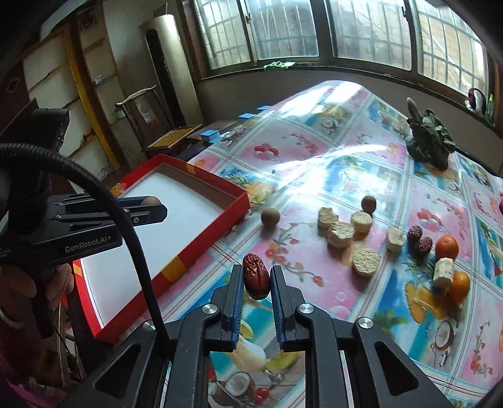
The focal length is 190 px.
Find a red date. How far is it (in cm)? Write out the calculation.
Pixel: (256, 275)
Endpoints: (254, 254), (258, 300)
Apparent size = sqrt((258 - 254)**2 + (300 - 254)**2) = 46 px
Physical size ~ 3.0 cm
Distance from the camera = focal length * physical size / apparent size = 190 * 3.0 / 46 = 12.4 cm
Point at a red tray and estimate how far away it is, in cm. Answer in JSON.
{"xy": [217, 226], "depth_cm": 22.3}
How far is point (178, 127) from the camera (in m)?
1.60
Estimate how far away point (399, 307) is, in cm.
13.6
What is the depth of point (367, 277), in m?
0.17
